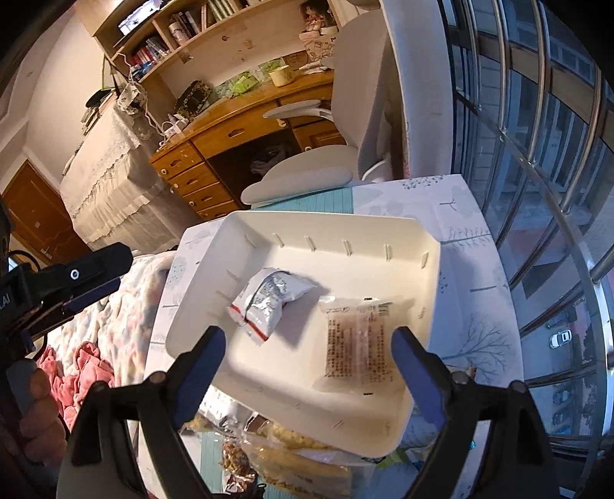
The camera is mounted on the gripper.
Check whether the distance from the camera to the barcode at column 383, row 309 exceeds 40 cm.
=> No.
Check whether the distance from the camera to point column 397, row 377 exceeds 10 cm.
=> Yes.
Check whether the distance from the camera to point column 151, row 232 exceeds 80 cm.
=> Yes.
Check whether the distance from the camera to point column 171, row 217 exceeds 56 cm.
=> Yes.
